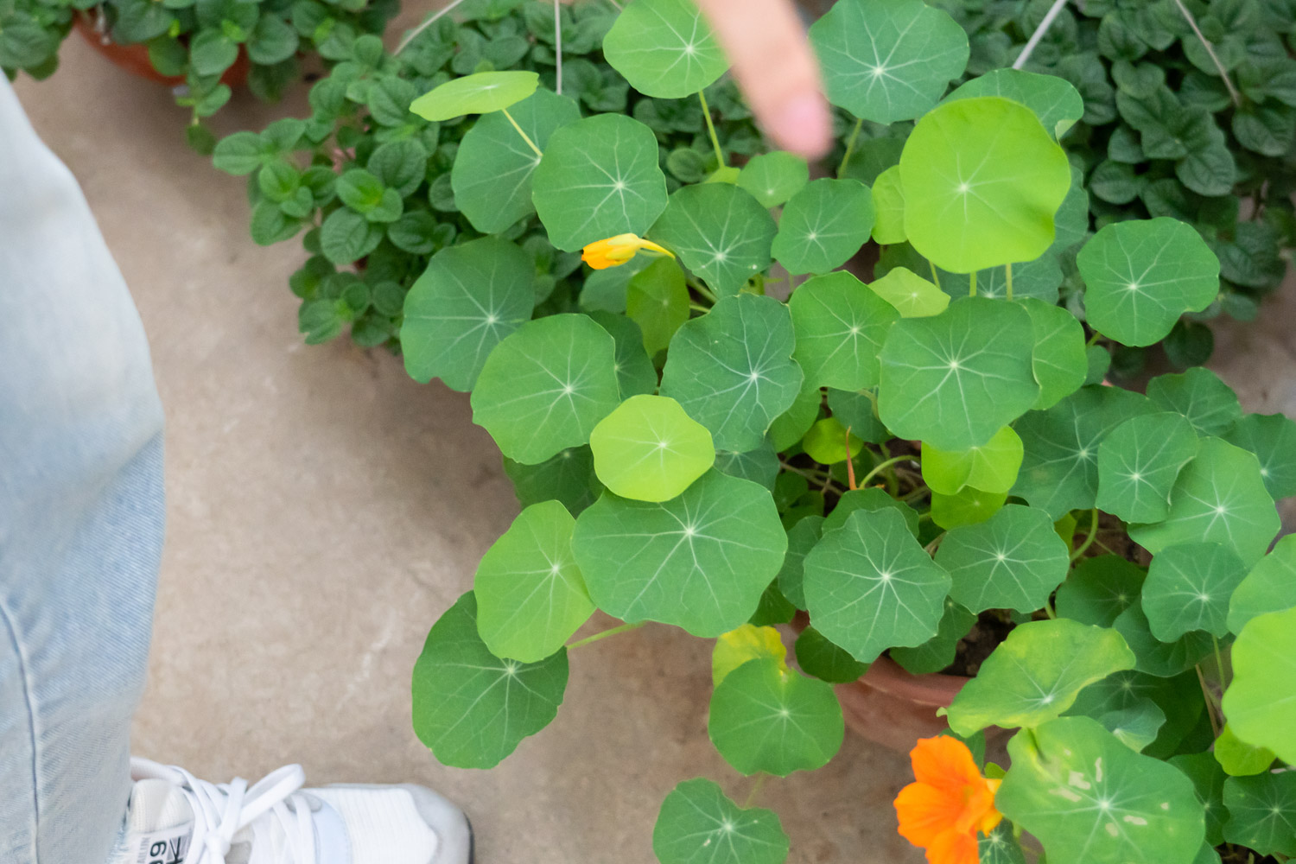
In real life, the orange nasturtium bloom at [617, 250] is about 1.5 in long.
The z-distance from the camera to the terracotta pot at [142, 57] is 40.2 in.
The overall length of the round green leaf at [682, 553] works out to 3.6 in.
